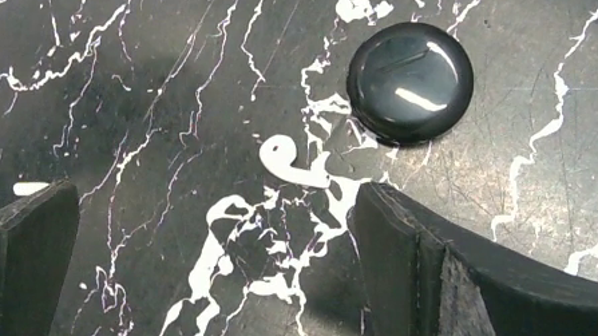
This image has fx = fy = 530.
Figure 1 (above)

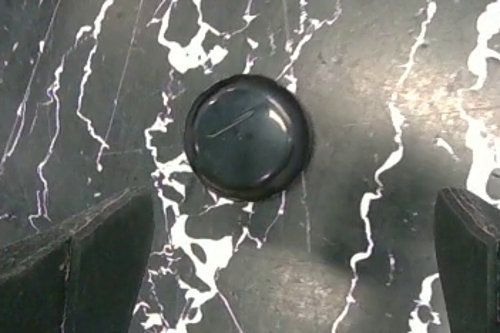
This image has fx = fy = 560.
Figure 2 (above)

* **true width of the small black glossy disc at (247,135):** 4.9 centimeters
